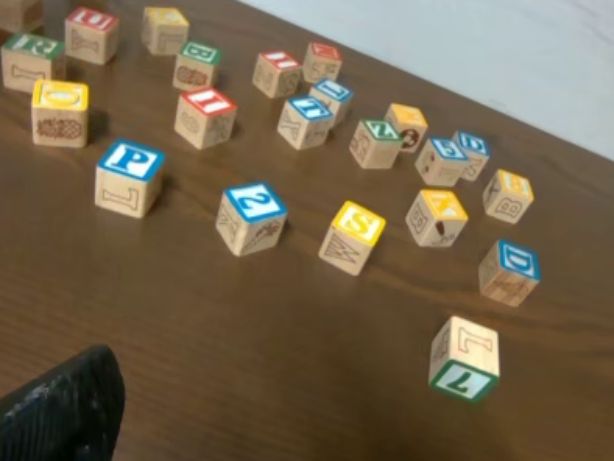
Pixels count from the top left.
The physical width of the pale-sided cube near 253,211 comes out to 4 cm.
In the real world, the longest dimension of the yellow-faced cube near 357,226 is about 4 cm.
A gripper closing on the yellow-faced cube near 357,226 needs an opening of about 3 cm.
From the viewpoint of this photo, the yellow-faced cube near 357,226 is 32 cm away.
